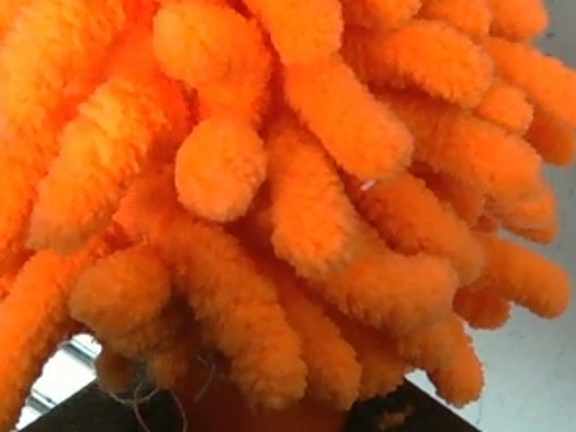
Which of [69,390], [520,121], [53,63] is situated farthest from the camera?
[69,390]

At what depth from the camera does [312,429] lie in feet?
0.336

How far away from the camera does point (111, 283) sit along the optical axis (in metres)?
0.085

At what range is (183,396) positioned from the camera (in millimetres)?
100

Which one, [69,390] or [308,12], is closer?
[308,12]

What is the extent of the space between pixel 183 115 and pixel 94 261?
20mm

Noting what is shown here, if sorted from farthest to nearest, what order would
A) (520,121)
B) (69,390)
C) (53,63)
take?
(69,390)
(520,121)
(53,63)

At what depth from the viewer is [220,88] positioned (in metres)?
0.084

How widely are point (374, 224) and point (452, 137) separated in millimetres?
15

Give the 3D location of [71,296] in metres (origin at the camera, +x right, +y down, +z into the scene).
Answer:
(-0.025, 0.009, 0.086)

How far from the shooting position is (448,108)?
0.323ft

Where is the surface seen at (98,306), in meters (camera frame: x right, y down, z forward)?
(-0.021, 0.010, 0.085)

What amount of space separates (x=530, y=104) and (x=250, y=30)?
1.82 inches

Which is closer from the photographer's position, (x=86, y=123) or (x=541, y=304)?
(x=86, y=123)

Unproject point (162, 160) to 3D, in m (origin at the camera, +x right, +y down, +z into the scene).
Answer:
(-0.014, -0.006, 0.086)

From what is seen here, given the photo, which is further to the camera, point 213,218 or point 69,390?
point 69,390

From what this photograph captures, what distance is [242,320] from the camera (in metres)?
0.088

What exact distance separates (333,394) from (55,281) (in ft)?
0.123

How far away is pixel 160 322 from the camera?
0.298ft

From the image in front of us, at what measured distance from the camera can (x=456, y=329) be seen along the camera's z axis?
10.3 cm

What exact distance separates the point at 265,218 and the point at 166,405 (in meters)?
0.027

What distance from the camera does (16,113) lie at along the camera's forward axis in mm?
82

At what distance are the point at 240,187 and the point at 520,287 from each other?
5.0 cm
